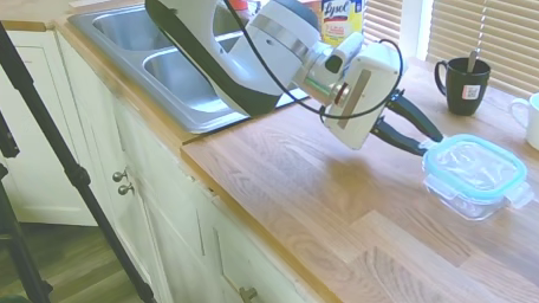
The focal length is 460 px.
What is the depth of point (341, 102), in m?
0.744
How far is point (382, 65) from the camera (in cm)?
66.0
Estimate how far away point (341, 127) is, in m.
0.786
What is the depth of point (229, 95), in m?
0.623
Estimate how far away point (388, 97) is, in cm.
70.2
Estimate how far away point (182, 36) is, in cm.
52.4
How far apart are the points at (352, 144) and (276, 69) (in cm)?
22.4
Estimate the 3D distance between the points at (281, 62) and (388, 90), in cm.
16.4
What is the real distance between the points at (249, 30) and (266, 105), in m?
0.109
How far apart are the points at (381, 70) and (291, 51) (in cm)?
13.2
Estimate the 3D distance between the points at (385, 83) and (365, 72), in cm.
3.5
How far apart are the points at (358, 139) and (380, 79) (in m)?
0.135
